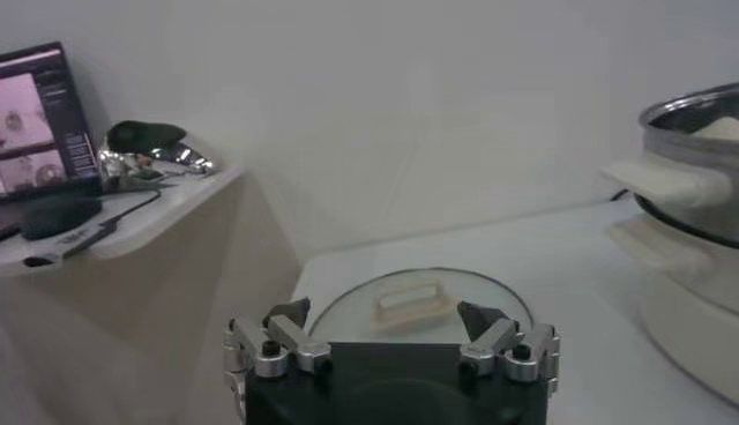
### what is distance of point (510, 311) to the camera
Its depth is about 47.1 cm.

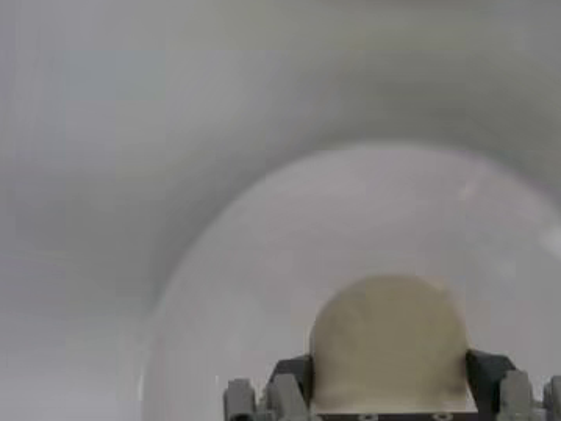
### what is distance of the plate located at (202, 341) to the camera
Its depth is about 32.2 cm.

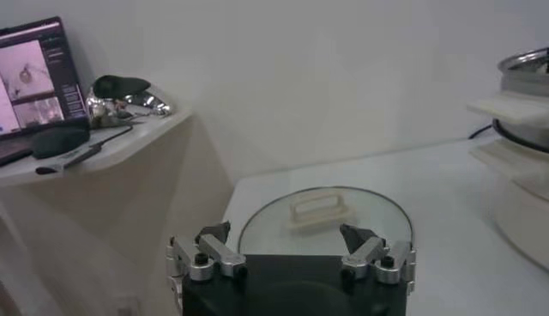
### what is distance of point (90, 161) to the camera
Its depth is about 38.5 cm.

